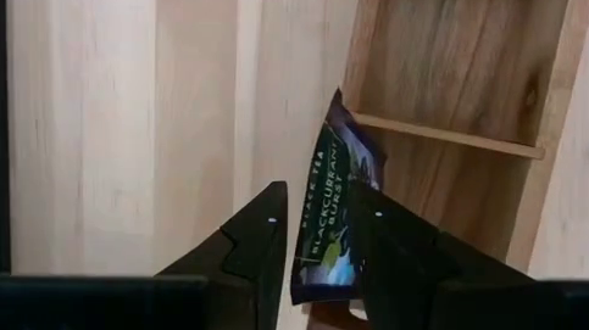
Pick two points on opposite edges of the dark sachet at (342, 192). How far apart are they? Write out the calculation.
Actual size ≈ 6.5 cm
Edge pixels: (324, 300), (355, 122)
Size in pixels = √((355 - 324)² + (300 - 122)²) = 181 px
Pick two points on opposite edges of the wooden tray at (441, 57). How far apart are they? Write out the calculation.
Actual size ≈ 7.9 cm
Edge pixels: (352, 37), (571, 88)
Size in pixels = √((571 - 352)² + (88 - 37)²) = 225 px
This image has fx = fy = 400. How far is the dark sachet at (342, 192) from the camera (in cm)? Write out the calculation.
Distance = focal length × actual size / size in pixels = 400 × 6.5 / 181 = 14.4 cm
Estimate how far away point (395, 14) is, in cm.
18.5
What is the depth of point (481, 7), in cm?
17.8
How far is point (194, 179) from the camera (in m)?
0.219
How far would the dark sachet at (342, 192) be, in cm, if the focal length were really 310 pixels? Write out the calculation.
Distance = focal length × actual size / size in pixels = 310 × 6.5 / 181 = 11.1 cm
